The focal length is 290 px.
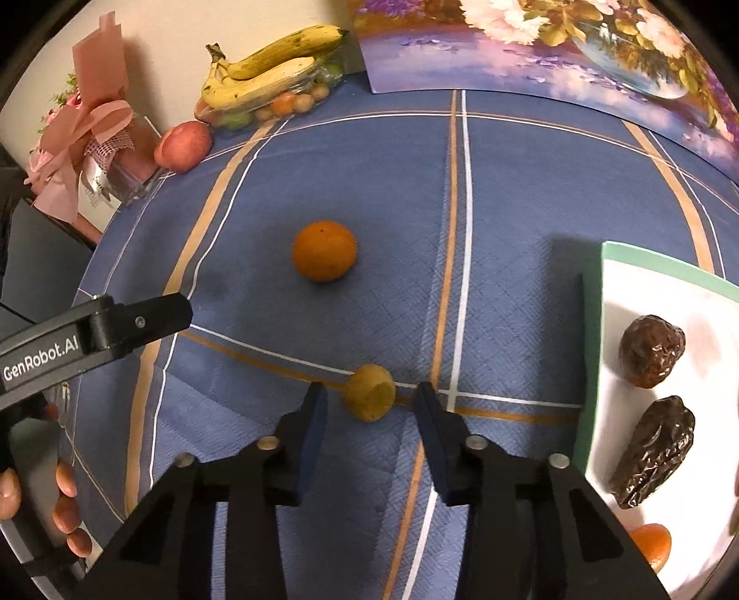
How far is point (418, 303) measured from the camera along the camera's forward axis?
14.4cm

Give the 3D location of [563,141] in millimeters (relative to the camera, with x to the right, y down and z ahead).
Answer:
(160, -144, 156)

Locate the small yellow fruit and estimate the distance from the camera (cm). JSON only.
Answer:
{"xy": [369, 393], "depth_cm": 11.6}

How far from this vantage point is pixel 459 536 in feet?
0.317

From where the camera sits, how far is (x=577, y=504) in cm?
4.7

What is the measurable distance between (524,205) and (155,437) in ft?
1.005

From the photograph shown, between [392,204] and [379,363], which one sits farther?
[392,204]

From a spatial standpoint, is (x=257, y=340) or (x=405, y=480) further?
(x=257, y=340)

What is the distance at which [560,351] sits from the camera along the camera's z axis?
0.115 meters

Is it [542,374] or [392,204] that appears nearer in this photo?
[542,374]

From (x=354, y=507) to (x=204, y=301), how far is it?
172 millimetres

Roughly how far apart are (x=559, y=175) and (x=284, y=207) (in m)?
0.204

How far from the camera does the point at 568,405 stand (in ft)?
0.344

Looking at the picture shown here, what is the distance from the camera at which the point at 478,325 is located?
5.18 inches

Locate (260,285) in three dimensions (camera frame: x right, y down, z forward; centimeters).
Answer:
(-7.1, -2.1, 17.7)

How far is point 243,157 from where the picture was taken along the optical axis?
0.842ft

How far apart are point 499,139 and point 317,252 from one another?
16.6 cm

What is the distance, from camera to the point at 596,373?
86 millimetres
